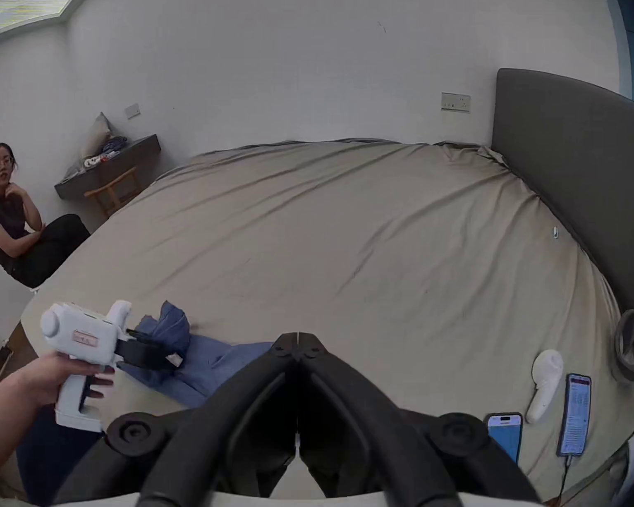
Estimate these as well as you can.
Depth reading at pixel (242, 111)? Report lengths in cm. Answer in JSON.
=> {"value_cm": 121}
How far does pixel (438, 375) lie from the point of view of this shot? Report lengths in cm. Answer in JSON.
=> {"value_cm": 32}
Say which is nearer to the lens: pixel (418, 309) or pixel (184, 188). Answer in JSON.
=> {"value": "pixel (418, 309)"}
For this image, is pixel (325, 169) less than 60 cm away from the camera? Answer in JSON.
=> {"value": false}
Estimate the distance between the camera and pixel (165, 206). Report lengths in cm. Answer in JSON.
=> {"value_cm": 85}
What's the distance from my viewpoint to pixel (172, 105)? Report lengths in cm. Answer in JSON.
=> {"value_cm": 119}
